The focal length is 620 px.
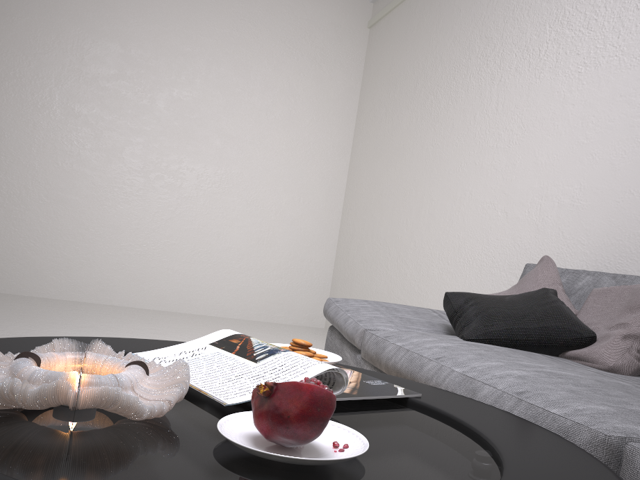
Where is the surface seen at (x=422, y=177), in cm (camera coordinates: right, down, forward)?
(73, -45, 438)

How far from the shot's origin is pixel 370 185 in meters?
5.29

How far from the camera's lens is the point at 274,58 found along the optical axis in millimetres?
5652

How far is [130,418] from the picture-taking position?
0.67 meters

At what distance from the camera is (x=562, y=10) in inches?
124

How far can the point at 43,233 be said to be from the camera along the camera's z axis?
5090 mm

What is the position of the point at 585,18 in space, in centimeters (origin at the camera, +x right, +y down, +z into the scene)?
(129, -108, 296)

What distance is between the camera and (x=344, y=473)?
61 cm

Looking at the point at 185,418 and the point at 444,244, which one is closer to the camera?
the point at 185,418

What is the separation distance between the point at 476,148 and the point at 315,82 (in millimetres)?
2449

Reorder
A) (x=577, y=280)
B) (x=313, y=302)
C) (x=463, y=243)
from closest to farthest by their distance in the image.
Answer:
(x=577, y=280) < (x=463, y=243) < (x=313, y=302)

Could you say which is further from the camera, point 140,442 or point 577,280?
point 577,280

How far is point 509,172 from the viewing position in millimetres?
3373

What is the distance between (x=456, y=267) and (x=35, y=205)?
3.44 metres

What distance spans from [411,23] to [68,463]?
4.95m

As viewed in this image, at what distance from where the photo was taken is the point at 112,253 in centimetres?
526

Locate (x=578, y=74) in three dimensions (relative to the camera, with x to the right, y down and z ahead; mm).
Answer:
(1254, -802, 2946)

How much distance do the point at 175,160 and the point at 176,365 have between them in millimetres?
4821

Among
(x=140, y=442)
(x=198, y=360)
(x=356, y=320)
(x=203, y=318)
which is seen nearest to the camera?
(x=140, y=442)

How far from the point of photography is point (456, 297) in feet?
6.95

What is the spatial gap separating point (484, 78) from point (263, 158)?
243cm

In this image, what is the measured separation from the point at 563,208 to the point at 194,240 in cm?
342

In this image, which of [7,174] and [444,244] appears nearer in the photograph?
[444,244]
